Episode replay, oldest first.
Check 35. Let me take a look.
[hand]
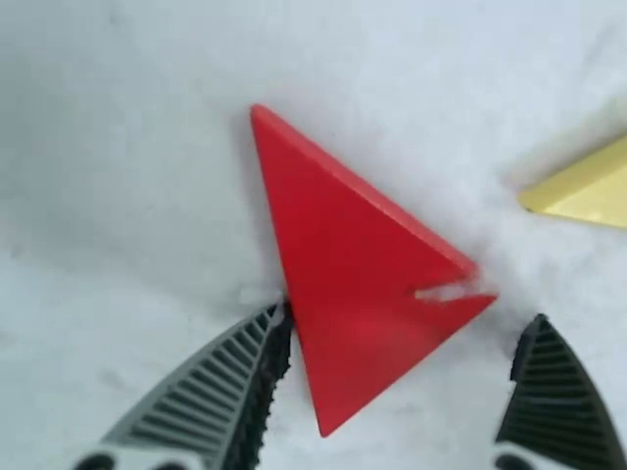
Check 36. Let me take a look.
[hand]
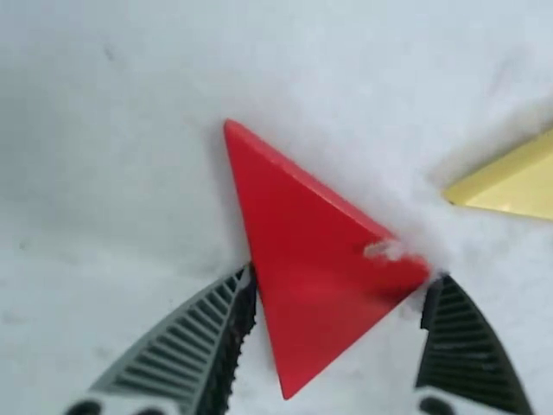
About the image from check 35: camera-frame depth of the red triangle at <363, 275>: 106 mm
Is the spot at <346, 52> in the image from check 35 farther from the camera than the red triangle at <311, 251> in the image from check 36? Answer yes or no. no
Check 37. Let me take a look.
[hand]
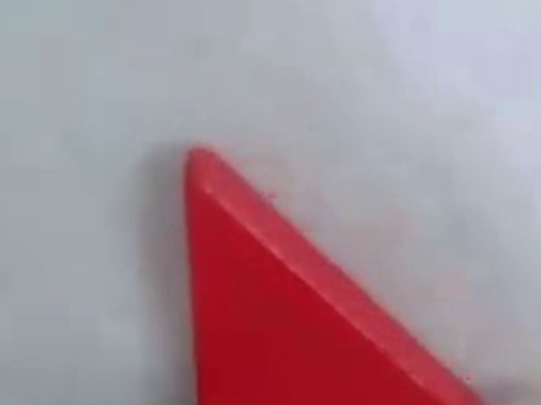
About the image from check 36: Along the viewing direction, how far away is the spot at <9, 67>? 93 mm
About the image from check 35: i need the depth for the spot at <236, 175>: 98 mm
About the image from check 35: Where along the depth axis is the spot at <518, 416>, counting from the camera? 87 mm
